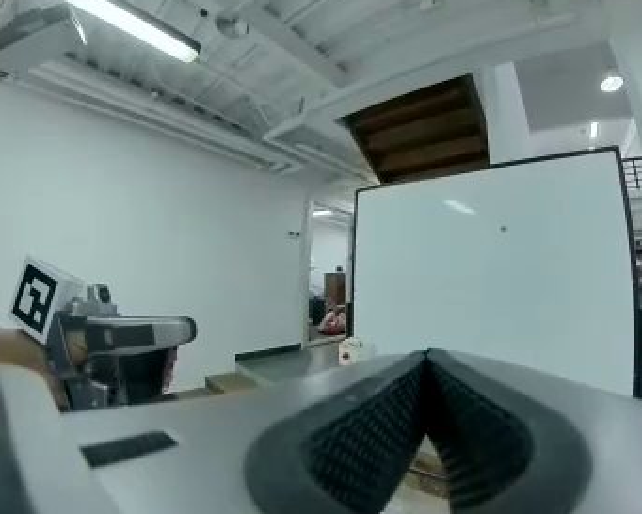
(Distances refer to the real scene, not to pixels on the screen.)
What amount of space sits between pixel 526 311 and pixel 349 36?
202.3 cm

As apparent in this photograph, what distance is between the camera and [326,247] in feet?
13.943

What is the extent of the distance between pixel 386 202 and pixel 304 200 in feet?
8.857

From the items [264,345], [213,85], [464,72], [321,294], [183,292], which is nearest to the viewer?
[464,72]

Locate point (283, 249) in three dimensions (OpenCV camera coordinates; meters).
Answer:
(-0.462, -0.089, 3.652)

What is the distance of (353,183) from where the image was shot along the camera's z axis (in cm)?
380.0

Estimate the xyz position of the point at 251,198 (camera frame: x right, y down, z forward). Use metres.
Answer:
(-0.817, -0.652, 3.385)

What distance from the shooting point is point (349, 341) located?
49.49 inches

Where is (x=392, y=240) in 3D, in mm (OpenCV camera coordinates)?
(309, -71, 1230)

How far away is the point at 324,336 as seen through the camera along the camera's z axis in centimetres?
441.4

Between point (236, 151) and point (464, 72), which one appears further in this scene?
point (236, 151)

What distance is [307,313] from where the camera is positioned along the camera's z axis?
12.637ft

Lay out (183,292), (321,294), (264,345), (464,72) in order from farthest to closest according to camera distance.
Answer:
1. (321,294)
2. (264,345)
3. (183,292)
4. (464,72)

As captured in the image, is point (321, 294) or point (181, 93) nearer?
point (181, 93)

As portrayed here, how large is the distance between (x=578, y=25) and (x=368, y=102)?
1.583m

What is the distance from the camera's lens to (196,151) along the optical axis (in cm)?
297.5

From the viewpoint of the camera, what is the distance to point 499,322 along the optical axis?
862 mm

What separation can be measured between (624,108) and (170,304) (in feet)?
15.588

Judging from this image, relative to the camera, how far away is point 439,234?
41.64 inches

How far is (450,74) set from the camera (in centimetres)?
150.6

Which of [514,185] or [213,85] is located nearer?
[514,185]

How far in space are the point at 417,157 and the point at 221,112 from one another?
213.7 cm

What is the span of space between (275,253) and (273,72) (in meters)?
2.029
